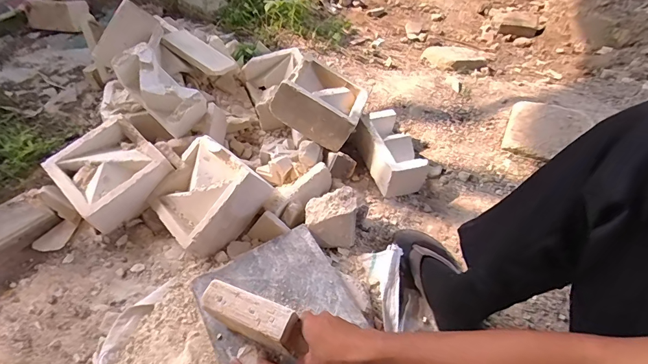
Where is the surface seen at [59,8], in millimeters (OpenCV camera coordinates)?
(-934, -615, 1313)

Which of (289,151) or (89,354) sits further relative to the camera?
(289,151)

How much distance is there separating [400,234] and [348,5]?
1599 mm

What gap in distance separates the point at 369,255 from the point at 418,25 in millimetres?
1486

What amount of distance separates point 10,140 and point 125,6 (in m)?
0.447

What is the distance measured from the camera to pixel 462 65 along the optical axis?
1448 mm

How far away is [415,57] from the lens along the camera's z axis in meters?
1.649

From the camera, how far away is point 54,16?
1.337 metres

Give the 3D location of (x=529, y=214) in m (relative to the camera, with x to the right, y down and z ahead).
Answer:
(0.260, 0.042, 0.471)

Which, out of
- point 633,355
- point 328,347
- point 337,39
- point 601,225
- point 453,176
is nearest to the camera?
point 633,355

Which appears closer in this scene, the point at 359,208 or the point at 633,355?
the point at 633,355

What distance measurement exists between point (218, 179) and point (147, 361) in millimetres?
357

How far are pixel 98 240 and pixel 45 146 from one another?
0.299 metres

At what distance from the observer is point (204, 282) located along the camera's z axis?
27.13 inches

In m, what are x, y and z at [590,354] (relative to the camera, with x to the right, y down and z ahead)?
(0.230, 0.149, 0.320)

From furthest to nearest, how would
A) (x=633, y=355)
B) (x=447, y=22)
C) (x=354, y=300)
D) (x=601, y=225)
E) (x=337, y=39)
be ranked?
(x=447, y=22) > (x=337, y=39) > (x=354, y=300) > (x=601, y=225) > (x=633, y=355)

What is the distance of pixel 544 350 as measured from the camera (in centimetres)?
34.5

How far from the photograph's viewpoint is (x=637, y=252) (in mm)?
346

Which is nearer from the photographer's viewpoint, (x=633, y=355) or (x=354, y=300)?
(x=633, y=355)

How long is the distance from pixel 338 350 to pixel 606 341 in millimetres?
288

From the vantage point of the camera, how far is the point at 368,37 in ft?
5.854

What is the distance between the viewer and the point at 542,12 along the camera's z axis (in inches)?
78.79

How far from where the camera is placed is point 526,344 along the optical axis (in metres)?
0.356
